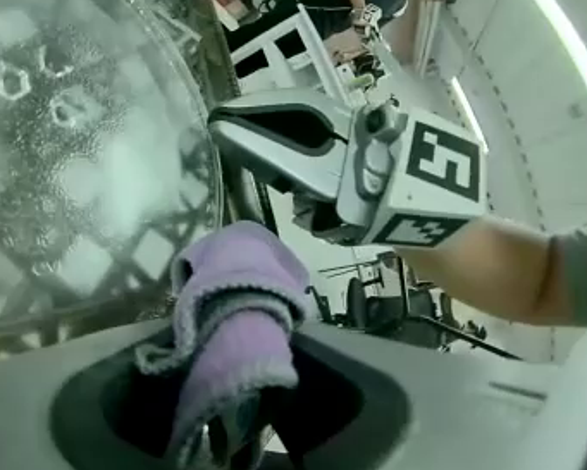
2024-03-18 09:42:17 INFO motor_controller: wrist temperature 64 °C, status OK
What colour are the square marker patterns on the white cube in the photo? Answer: The marker patterns are black and white.
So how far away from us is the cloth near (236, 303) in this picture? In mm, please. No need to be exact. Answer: 75
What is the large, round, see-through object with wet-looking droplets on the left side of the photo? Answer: A round glass surface
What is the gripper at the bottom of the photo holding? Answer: A purple cloth with grey edging
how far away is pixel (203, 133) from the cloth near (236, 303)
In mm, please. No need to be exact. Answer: 167
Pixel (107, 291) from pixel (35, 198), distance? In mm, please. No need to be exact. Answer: 52
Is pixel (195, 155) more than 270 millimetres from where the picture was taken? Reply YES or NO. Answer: NO.
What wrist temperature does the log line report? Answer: The log line reports a wrist temperature of 64 °C.
